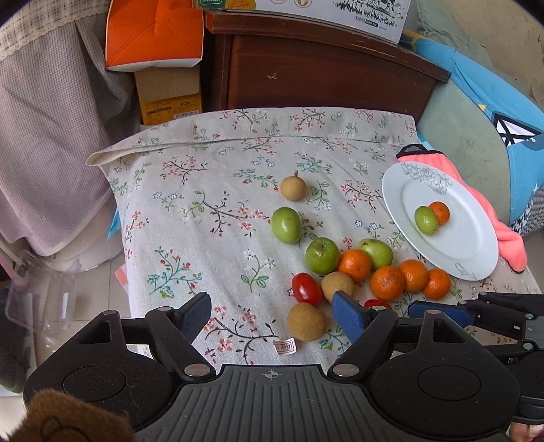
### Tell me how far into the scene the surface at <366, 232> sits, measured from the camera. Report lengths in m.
around 0.259 m

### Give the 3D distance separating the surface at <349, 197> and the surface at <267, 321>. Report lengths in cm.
around 17.8 cm

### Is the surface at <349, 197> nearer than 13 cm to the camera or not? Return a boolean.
false

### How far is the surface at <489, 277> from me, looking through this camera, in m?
around 0.247 m

